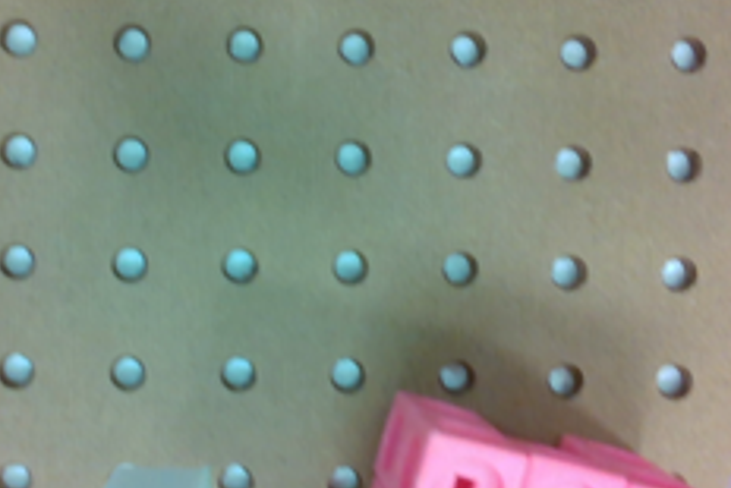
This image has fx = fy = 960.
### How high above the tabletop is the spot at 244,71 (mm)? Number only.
0

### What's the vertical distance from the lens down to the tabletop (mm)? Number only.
205

